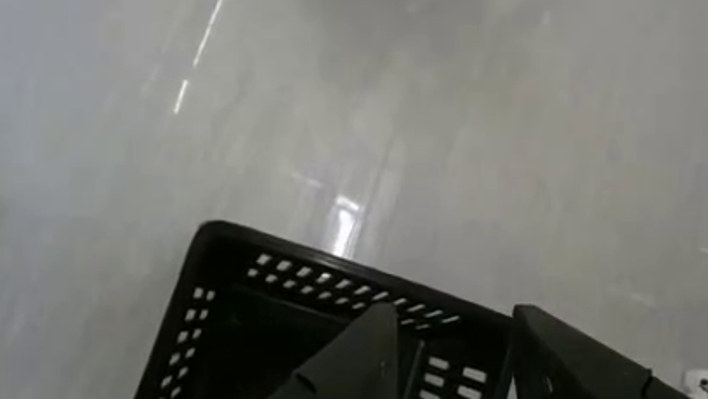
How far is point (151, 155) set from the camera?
0.22m

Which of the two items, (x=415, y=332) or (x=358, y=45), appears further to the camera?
(x=358, y=45)

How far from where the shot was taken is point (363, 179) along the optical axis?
23.9cm

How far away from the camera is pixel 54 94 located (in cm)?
21.5

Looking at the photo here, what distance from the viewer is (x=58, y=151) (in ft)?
0.70

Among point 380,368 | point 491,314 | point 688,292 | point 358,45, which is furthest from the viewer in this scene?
point 688,292

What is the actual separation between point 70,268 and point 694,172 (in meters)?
0.29

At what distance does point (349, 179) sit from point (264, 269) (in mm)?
60

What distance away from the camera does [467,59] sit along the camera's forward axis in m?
0.26

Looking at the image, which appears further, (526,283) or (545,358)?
(526,283)

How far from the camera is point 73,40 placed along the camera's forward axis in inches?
8.61

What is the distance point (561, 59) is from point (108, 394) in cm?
24.3

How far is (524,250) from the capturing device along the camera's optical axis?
0.828 ft

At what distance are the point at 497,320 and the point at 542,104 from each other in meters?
0.12

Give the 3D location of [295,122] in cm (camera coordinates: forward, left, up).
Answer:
(23.5, 2.3, 3.1)

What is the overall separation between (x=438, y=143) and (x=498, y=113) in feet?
0.11

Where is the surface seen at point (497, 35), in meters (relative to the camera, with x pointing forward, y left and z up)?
(0.263, -0.068, 0.077)

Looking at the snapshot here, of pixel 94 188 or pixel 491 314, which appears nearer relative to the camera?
pixel 491 314

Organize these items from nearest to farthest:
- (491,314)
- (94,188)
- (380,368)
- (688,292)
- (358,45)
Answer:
(380,368) < (491,314) < (94,188) < (358,45) < (688,292)

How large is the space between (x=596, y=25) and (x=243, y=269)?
21.2 cm

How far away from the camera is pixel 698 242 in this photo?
278 mm

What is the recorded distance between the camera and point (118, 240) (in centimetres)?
21.3

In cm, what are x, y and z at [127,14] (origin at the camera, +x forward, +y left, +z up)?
(22.5, 8.5, 7.0)
